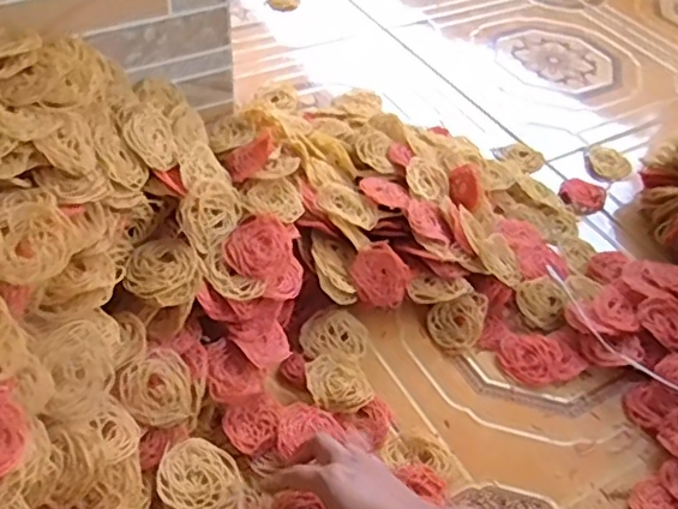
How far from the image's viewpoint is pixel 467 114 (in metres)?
0.999

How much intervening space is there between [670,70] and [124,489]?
3.464 ft

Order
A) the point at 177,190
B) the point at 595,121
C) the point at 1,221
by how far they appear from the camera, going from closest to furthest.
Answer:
1. the point at 1,221
2. the point at 177,190
3. the point at 595,121

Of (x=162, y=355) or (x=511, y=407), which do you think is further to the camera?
(x=511, y=407)

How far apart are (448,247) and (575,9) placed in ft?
2.559

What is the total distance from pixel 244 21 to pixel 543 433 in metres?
0.862

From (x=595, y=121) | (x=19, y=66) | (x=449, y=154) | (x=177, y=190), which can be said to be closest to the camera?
(x=19, y=66)

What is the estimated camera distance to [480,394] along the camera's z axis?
2.150ft

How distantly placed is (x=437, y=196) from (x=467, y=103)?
31.6 centimetres

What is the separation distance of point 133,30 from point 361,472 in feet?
1.407

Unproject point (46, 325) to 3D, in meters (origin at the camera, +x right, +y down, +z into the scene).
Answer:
(-0.219, 0.053, 0.514)

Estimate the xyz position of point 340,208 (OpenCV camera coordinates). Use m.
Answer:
(0.001, -0.047, 0.698)

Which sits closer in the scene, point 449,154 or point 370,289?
point 370,289

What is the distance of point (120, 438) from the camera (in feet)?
1.708

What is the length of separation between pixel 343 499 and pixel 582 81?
85.6cm

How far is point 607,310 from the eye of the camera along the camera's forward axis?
70.7 cm

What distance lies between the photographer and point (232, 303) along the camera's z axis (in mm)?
614

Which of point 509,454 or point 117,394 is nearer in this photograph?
point 117,394

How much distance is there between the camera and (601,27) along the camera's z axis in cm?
122.0

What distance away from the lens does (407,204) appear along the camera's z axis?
2.372 ft

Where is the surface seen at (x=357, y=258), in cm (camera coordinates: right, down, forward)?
(1.8, 0.4, 69.0)

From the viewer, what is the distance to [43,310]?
0.516m

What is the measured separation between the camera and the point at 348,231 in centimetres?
69.1
